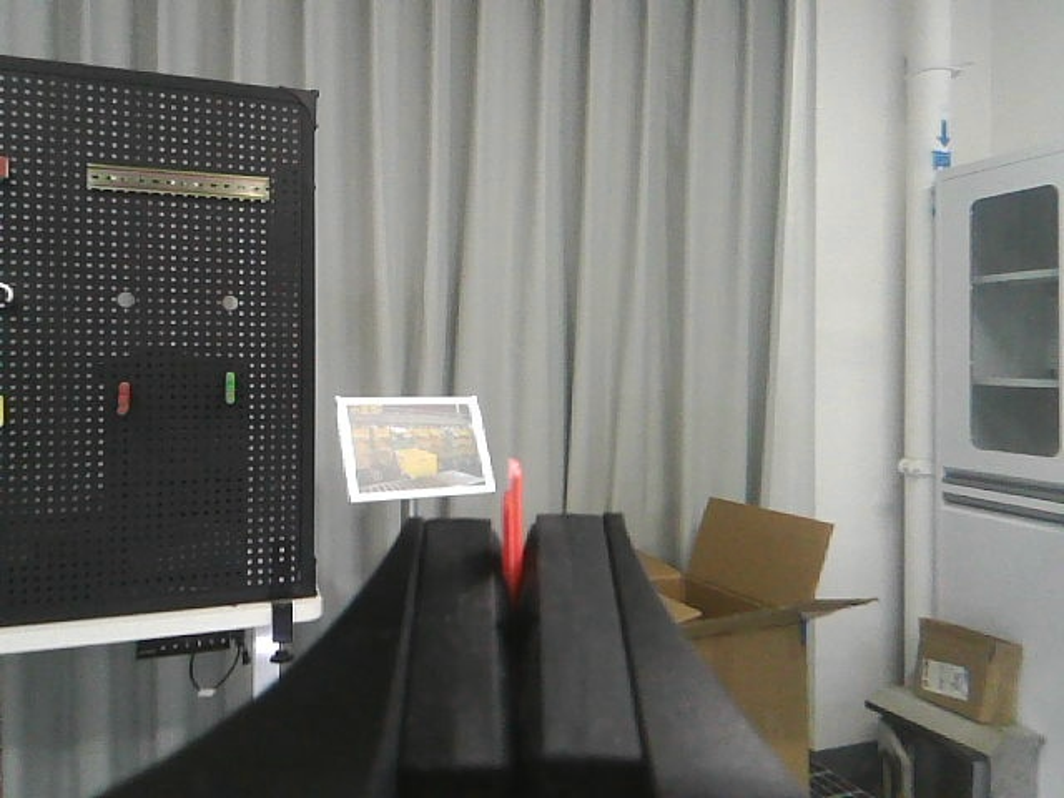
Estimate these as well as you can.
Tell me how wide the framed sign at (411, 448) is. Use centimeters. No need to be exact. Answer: 20 cm
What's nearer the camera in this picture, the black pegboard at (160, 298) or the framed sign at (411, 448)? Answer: The black pegboard
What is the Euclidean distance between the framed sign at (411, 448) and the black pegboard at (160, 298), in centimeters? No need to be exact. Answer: 55 cm
